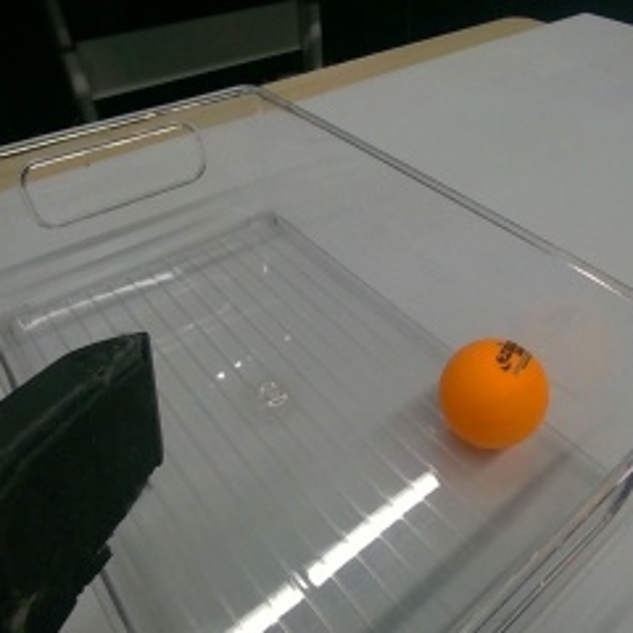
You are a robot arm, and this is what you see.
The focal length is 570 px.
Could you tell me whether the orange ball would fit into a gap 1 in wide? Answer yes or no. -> No.
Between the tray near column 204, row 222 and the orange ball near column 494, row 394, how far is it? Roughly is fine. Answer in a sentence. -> The 3D distance between the orange ball near column 494, row 394 and the tray near column 204, row 222 comes to 9 in.
